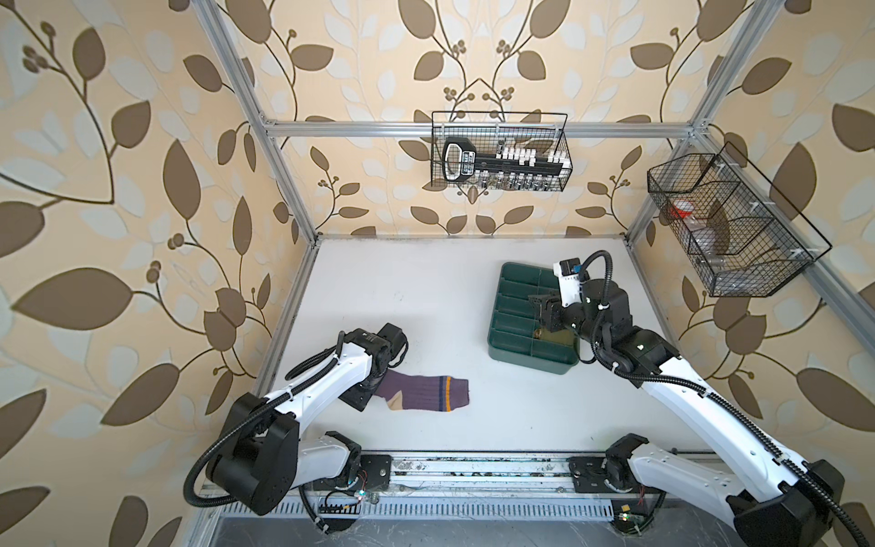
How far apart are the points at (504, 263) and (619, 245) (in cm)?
48.0
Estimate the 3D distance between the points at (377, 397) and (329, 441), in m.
0.22
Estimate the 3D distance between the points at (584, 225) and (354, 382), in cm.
98.2
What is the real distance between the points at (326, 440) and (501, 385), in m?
0.44
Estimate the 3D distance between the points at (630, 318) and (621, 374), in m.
0.10
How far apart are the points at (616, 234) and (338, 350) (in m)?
1.10
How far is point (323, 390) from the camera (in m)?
0.49
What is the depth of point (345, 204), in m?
1.15
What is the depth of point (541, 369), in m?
0.89
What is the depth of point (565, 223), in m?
1.21
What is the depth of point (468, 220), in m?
1.21
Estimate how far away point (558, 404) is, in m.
0.88
